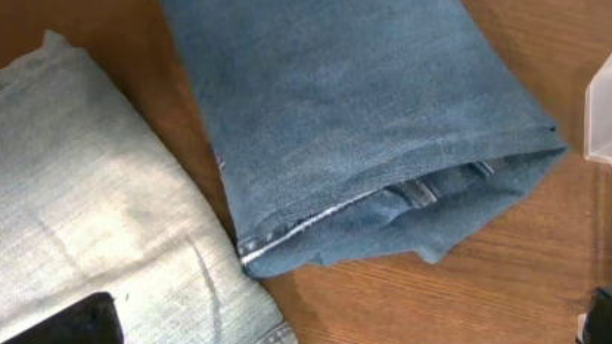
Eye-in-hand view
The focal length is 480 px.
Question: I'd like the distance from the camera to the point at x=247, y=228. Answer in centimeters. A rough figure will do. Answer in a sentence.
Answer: From the look of it, the point at x=247, y=228 is 28 cm from the camera.

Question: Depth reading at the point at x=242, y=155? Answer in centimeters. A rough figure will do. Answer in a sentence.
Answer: The image puts the point at x=242, y=155 at a depth of 27 cm.

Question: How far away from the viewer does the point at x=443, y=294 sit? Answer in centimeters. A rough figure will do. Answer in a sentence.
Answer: In camera coordinates, the point at x=443, y=294 has a depth of 29 cm.

